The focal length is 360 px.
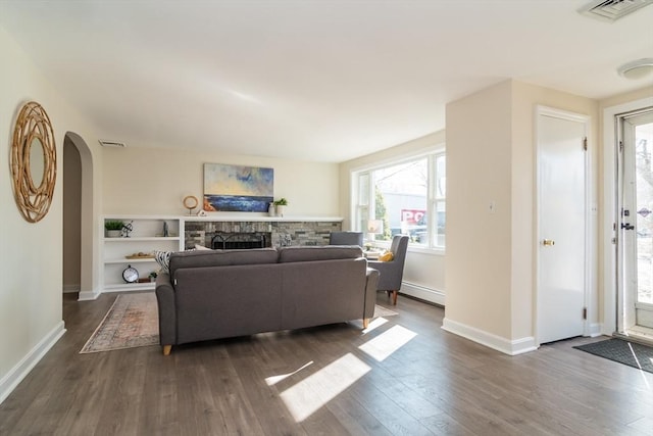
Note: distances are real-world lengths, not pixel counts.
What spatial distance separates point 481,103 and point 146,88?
10.6 feet

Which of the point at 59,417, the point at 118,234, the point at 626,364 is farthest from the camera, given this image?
the point at 118,234

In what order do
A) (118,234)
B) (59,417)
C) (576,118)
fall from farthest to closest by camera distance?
1. (118,234)
2. (576,118)
3. (59,417)

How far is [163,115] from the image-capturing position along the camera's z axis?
438cm

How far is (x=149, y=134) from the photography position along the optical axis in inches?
210

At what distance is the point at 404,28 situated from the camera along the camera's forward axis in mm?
2361

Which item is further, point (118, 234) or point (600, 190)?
point (118, 234)

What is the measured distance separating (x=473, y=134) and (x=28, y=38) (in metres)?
3.74

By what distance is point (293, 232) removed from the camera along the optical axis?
7180 millimetres

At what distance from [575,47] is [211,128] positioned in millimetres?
4086

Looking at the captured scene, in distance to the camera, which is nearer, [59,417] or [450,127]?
[59,417]

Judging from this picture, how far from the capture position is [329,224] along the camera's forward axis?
297 inches

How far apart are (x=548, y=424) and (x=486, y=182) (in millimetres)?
2062

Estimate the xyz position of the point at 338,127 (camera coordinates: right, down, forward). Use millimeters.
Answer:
(158, -1225, 4844)

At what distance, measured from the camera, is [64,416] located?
2.13 meters

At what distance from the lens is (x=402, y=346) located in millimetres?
3309

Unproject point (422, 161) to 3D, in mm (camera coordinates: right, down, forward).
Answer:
(1495, -870, 5566)

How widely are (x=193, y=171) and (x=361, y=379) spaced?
17.1ft

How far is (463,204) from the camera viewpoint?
3.68 metres

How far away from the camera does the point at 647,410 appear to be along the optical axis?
222 centimetres

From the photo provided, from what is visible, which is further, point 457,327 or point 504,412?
point 457,327

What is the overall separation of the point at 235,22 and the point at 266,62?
0.58 m

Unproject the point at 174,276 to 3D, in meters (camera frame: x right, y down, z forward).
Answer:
(-1.30, 0.50, 3.09)
